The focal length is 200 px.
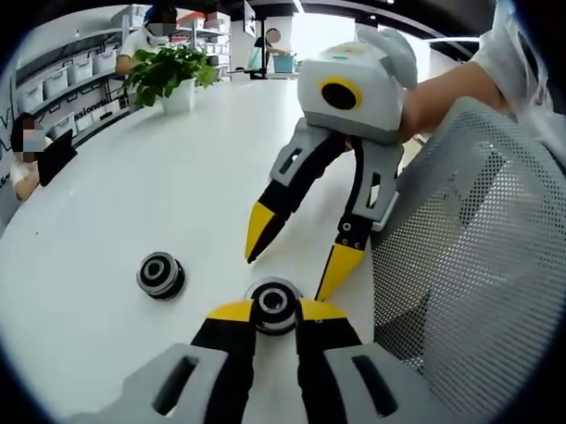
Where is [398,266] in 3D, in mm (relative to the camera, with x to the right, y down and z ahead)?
(119, 56, 171)

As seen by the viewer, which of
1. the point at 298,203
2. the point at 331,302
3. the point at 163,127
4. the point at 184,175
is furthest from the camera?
the point at 163,127

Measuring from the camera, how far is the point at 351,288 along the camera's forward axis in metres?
0.152

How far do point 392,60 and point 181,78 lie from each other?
27.79 inches

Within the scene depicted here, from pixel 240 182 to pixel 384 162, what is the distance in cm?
18.6

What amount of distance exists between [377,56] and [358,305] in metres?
0.180

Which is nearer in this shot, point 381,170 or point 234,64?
point 381,170

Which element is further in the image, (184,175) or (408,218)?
(184,175)

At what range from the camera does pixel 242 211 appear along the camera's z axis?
217 millimetres

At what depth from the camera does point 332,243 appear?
0.189 m

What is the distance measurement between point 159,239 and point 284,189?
0.146 meters

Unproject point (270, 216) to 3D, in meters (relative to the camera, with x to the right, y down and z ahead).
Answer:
(-0.010, 0.003, 0.151)

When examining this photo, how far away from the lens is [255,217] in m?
0.155

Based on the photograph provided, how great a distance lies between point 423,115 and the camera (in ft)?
0.511

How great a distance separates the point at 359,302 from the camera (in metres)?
0.142

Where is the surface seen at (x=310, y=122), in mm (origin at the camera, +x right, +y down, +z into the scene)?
(23, -73, 147)

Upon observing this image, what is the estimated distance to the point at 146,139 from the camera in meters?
0.416

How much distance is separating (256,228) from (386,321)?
15.1 cm

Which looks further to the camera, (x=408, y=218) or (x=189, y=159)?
(x=189, y=159)

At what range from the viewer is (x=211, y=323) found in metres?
0.074

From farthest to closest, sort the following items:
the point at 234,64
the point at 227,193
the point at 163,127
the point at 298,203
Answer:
1. the point at 234,64
2. the point at 163,127
3. the point at 227,193
4. the point at 298,203

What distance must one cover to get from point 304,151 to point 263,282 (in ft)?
0.349

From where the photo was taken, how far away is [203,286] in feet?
0.488
